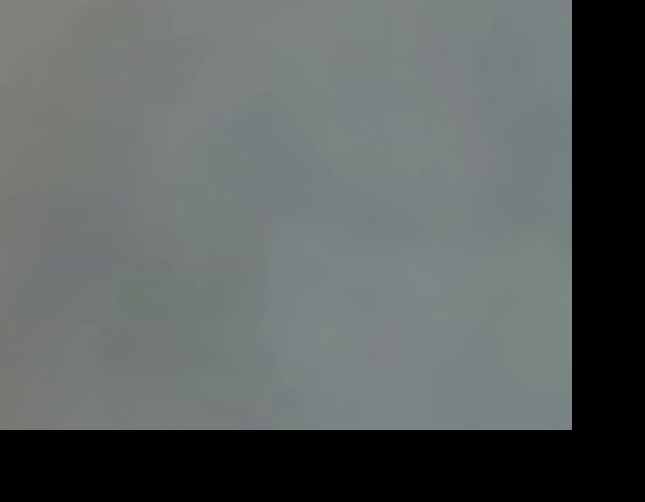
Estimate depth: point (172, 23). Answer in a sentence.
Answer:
It's 29.4 cm away.
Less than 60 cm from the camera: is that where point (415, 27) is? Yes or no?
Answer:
yes
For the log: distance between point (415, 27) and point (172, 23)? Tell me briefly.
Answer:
Estimated: 5.4 cm.
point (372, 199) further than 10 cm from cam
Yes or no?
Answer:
yes
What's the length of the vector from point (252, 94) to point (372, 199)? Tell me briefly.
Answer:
Around 3.4 cm, point to point.
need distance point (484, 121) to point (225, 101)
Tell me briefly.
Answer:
Best guess: 5.7 cm.
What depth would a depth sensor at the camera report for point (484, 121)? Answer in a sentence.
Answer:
It's roughly 26.9 cm from the lens.
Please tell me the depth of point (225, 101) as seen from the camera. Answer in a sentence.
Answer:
The camera is 29.3 cm from point (225, 101).
